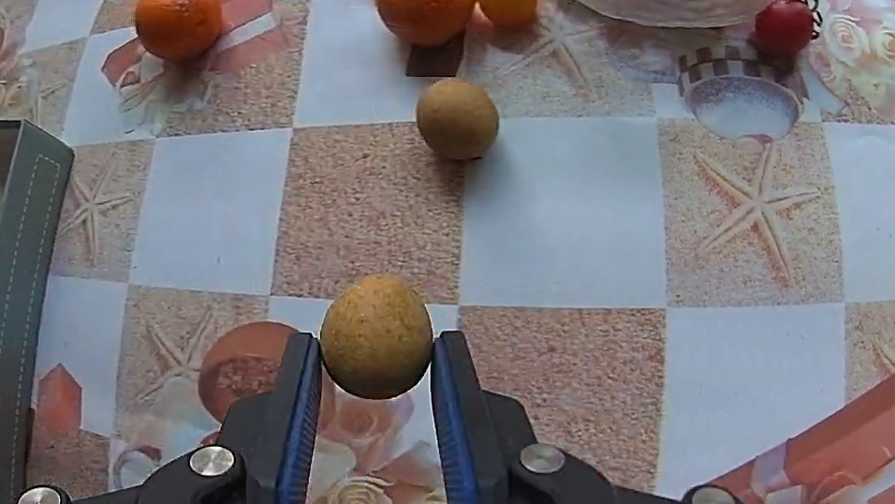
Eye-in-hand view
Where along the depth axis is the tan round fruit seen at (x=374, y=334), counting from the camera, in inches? About 4.5 in from the camera.
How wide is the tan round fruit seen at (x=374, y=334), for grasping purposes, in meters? Something like 0.024 m.
